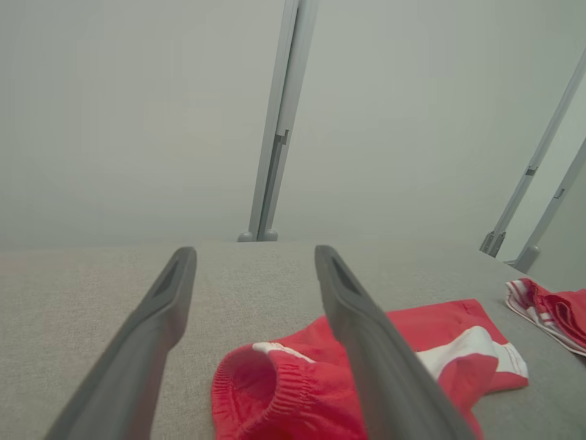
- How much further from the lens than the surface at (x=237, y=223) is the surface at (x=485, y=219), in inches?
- Approx. 17.6 in
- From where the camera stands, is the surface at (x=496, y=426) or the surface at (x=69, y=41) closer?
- The surface at (x=496, y=426)
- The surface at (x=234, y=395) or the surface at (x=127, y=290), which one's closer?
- The surface at (x=234, y=395)
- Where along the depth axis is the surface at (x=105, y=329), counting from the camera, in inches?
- Approx. 9.1 in
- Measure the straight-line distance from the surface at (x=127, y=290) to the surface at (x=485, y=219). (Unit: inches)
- Approx. 50.1 in
